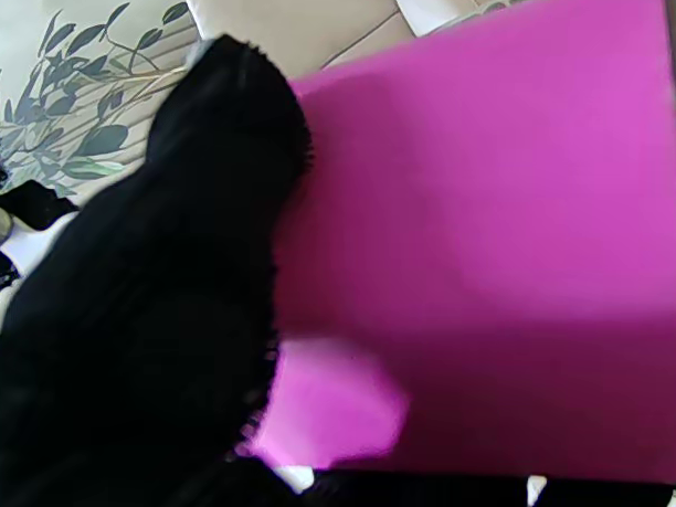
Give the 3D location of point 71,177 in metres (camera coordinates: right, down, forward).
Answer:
(-0.275, -0.082, 0.685)

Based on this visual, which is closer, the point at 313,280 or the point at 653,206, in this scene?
the point at 653,206

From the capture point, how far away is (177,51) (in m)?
0.699

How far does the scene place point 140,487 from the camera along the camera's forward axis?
56 mm

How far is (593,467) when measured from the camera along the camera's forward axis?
0.084m

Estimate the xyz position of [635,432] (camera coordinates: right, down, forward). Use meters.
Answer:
(0.039, 0.024, 0.076)

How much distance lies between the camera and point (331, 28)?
640 millimetres

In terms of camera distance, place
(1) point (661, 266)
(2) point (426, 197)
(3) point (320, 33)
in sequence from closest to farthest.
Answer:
(1) point (661, 266), (2) point (426, 197), (3) point (320, 33)

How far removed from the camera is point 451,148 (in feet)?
0.274

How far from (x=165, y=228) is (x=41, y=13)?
848 mm

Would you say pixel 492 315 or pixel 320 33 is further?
pixel 320 33

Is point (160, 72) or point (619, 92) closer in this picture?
point (619, 92)

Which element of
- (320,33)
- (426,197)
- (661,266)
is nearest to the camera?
(661,266)

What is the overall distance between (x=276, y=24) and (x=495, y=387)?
0.644m

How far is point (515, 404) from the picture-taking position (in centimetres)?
8.0

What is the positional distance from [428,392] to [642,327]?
0.107 feet

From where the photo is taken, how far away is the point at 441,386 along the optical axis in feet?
0.274

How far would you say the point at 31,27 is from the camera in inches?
30.98

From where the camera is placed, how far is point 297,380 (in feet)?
0.312

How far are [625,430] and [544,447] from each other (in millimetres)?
13

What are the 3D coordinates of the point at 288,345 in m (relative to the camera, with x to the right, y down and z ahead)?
(-0.007, 0.013, 0.091)

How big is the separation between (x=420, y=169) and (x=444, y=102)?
0.011 metres

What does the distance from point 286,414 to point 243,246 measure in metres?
0.040
